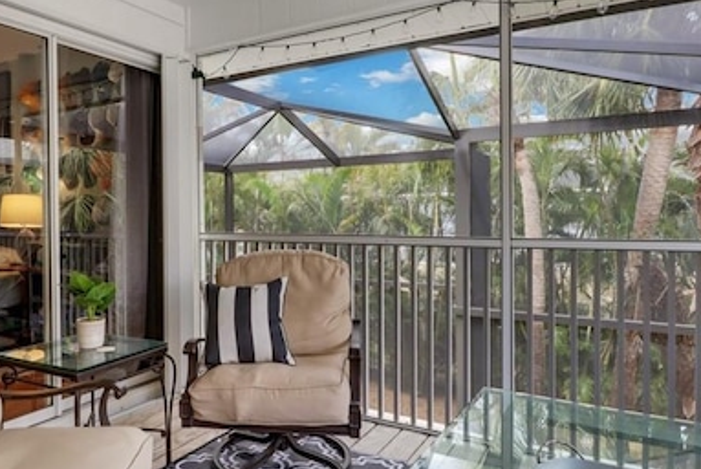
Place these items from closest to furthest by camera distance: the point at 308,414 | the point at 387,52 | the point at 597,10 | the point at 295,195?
the point at 308,414 < the point at 597,10 < the point at 387,52 < the point at 295,195

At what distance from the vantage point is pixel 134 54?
340 cm

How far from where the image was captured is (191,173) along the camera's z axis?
3.71m

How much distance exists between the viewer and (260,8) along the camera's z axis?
3405 mm

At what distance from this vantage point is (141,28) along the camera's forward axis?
335 cm

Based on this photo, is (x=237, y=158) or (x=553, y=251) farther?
(x=237, y=158)

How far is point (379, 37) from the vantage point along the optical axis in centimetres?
323

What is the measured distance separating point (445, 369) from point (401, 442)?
0.55m

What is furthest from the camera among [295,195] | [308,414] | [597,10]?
[295,195]

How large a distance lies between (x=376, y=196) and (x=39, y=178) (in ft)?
6.95

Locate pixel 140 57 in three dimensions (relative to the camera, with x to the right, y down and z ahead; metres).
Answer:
(-1.37, -1.15, 3.44)

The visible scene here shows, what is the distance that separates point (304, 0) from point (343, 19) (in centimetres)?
29

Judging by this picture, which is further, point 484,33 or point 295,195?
point 295,195

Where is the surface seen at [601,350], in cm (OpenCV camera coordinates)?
(129, 61, 316)

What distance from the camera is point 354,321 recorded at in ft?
9.12

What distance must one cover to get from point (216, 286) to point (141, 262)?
947 millimetres

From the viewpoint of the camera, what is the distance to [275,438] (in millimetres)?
2654

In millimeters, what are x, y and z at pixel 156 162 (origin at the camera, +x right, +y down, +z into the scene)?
(-1310, -486, 3575)

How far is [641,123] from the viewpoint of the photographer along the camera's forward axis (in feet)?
9.68

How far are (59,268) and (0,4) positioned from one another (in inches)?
55.2

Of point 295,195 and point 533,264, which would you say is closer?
point 533,264

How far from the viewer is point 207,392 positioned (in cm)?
238

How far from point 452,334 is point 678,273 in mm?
1134
